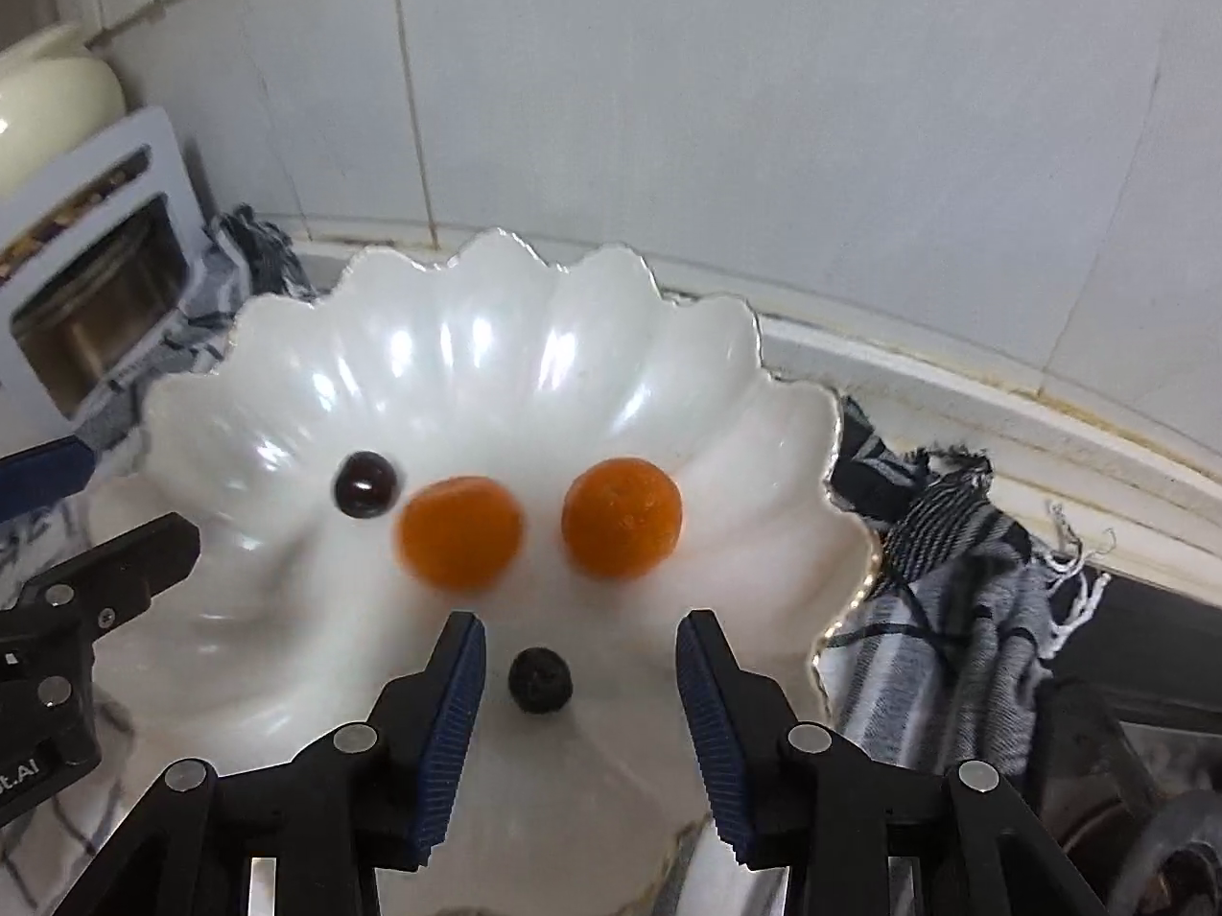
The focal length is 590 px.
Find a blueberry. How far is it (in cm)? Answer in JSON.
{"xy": [542, 677], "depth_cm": 18.9}
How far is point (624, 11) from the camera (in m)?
0.190
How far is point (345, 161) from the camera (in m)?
0.294
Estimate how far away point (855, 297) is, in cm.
25.3
